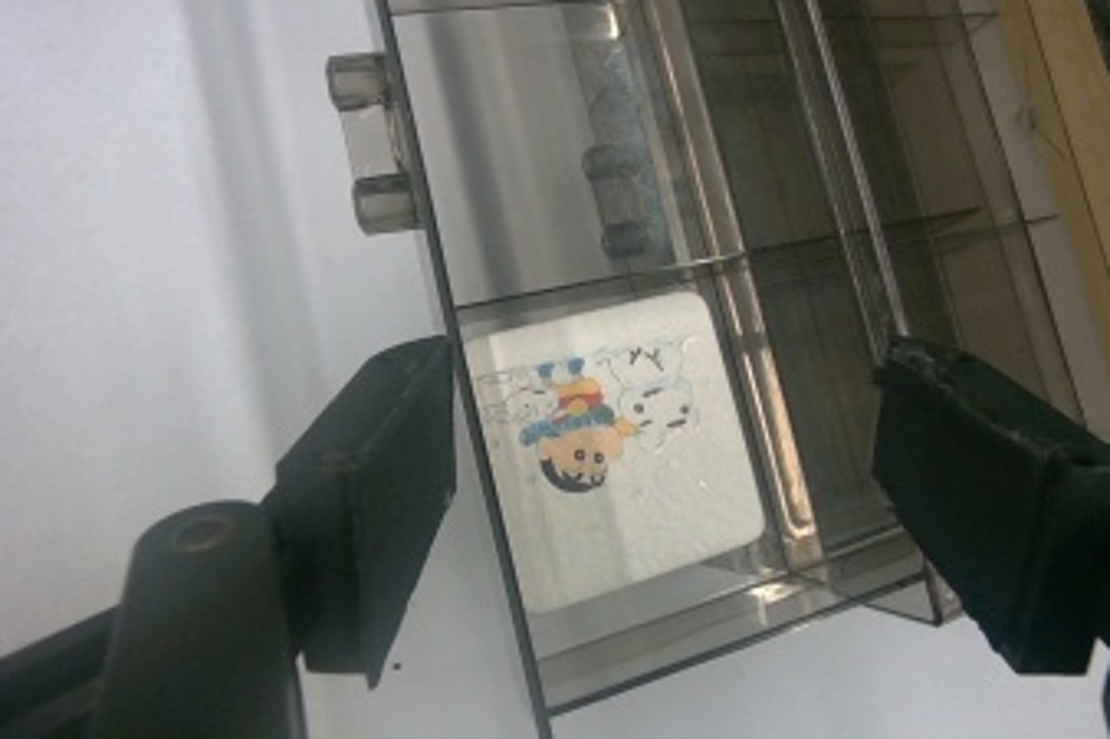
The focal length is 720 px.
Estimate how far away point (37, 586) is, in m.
0.176
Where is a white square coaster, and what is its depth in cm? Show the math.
Location: (602, 389)
Endpoints: (585, 315), (648, 576)
Apparent size = √((648 − 585)² + (576 − 315)²) = 268 px
Actual size ≈ 5.6 cm
Distance from the camera = focal length × actual size ÷ apparent size = 720 × 5.6 ÷ 268 = 15.0 cm
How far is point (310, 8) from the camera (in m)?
0.222
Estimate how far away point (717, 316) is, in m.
0.166
